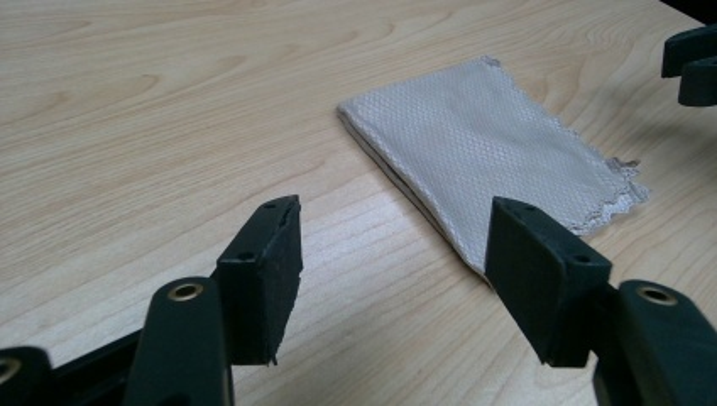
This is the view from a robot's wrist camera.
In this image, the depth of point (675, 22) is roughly 37.4 cm.
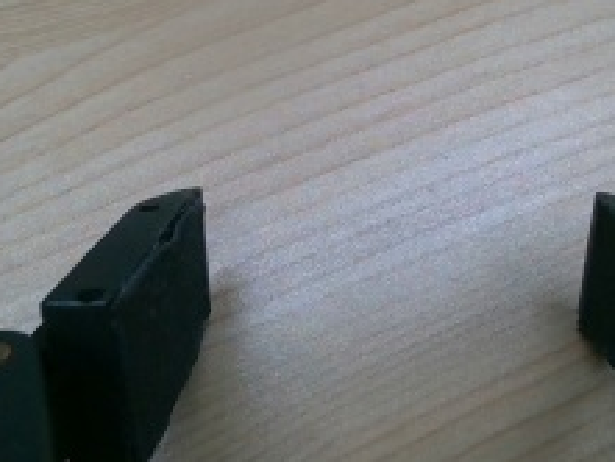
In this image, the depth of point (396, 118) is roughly 12.4 cm.
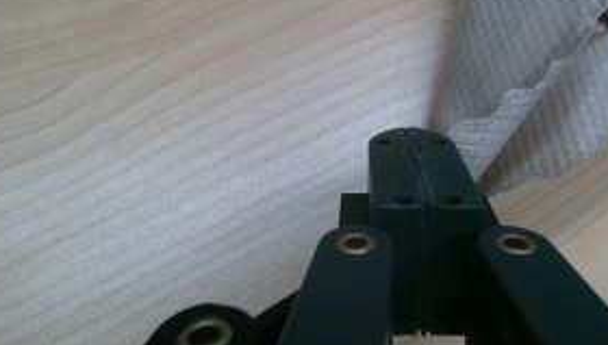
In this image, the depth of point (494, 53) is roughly 13.5 cm.
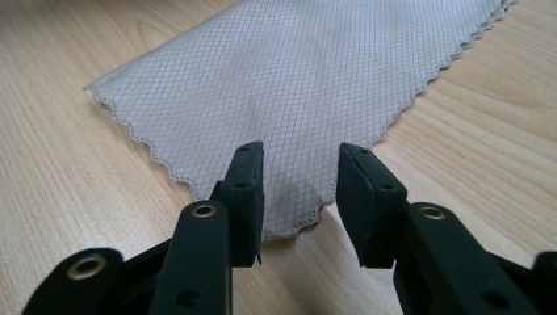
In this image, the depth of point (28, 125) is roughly 14.0 cm.
